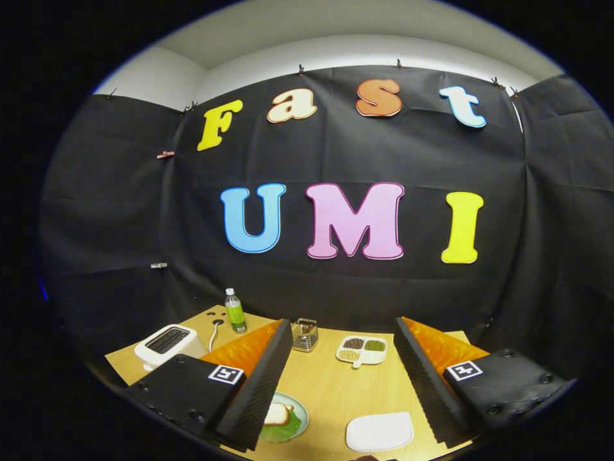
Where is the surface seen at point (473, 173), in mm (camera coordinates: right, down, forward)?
(615, -265, 583)

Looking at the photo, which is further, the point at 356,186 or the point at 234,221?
the point at 234,221

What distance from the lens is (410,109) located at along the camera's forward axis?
0.639 m

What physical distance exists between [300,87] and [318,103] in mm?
177

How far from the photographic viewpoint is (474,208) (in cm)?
59.4

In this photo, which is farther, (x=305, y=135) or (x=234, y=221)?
(x=234, y=221)

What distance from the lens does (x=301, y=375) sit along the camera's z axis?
0.473 meters

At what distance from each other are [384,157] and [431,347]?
74.8cm

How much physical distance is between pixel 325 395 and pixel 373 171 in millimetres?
829

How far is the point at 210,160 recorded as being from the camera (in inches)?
37.60

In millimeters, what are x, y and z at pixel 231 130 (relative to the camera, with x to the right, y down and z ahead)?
(-409, -577, 908)

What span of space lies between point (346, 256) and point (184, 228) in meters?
0.894

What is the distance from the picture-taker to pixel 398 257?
0.697 m

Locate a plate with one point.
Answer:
(300, 410)

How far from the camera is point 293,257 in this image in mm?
829

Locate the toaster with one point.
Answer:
[165, 344]

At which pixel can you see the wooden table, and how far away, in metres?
(326, 390), 0.397 metres

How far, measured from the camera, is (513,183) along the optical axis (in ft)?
1.704

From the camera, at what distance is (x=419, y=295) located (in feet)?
2.238
